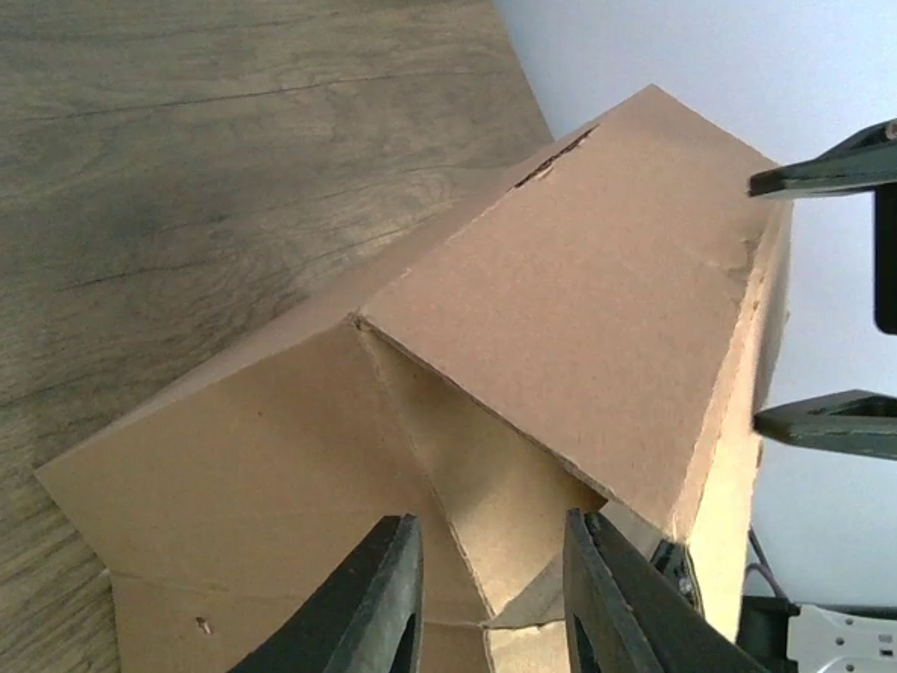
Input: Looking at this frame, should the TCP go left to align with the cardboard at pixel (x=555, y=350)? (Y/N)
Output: N.
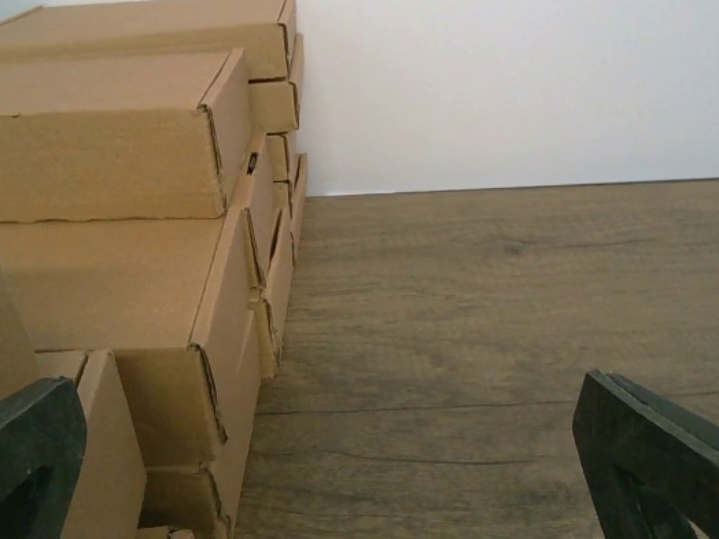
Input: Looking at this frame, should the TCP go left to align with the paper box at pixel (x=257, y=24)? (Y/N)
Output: Y.
